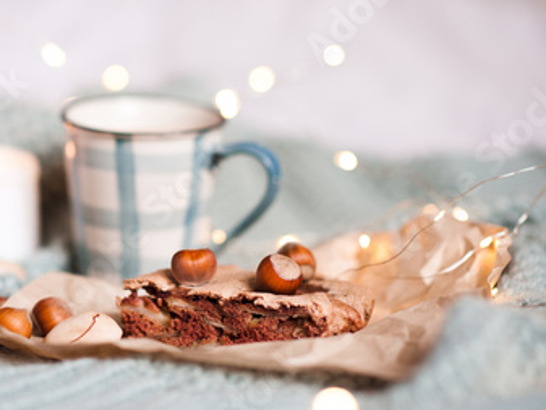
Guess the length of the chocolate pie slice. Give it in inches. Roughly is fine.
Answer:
My estimate is 5 inches.
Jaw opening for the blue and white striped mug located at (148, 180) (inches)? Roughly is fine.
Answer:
The blue and white striped mug located at (148, 180): about 4 inches.
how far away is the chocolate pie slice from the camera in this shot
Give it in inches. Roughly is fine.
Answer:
Around 22 inches.
